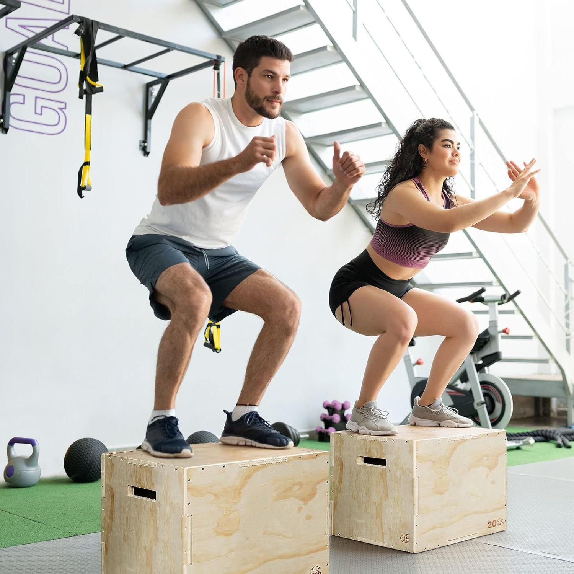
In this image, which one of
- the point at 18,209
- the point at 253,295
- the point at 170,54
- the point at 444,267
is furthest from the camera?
the point at 444,267

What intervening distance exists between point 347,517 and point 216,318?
0.83 meters

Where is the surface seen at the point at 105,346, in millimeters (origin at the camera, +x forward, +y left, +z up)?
(3961, 1016, -330)

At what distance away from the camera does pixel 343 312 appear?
8.63 ft

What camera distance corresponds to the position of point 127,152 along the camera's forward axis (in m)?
4.09

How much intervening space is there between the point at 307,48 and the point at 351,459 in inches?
121

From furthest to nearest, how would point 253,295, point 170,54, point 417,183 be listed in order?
point 170,54 > point 417,183 > point 253,295

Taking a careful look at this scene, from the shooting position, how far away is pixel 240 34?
4559 millimetres

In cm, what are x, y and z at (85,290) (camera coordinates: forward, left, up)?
(389, 111, -2)

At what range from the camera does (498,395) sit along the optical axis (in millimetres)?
4621

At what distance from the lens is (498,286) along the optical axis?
17.4ft

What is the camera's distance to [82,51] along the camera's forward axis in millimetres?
3066

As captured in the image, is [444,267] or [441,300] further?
[444,267]

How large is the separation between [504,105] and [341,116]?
87.0 inches

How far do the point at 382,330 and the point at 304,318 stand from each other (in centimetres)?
244

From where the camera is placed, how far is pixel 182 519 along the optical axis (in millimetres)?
1671

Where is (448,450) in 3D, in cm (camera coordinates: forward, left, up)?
(238, -54, -55)

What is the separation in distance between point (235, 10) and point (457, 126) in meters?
1.63

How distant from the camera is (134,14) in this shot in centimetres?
420

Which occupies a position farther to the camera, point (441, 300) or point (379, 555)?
point (441, 300)

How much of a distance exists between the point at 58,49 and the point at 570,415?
4.23 meters

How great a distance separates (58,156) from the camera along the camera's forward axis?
3.80 metres
